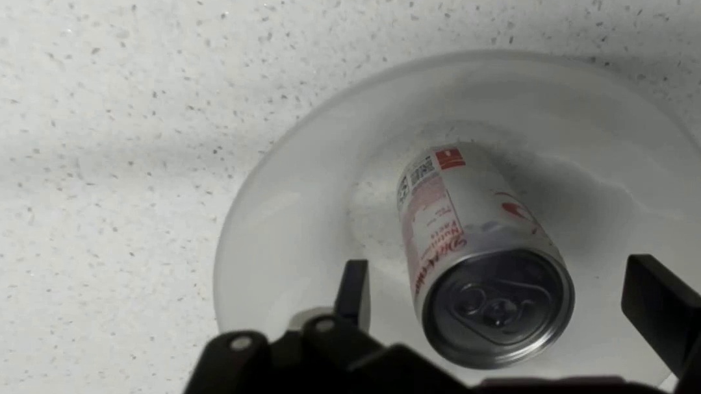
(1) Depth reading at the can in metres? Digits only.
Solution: 0.174
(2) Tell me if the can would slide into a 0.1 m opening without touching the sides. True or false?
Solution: true
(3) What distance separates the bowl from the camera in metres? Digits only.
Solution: 0.196
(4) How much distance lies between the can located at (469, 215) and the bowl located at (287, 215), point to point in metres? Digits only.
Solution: 0.075
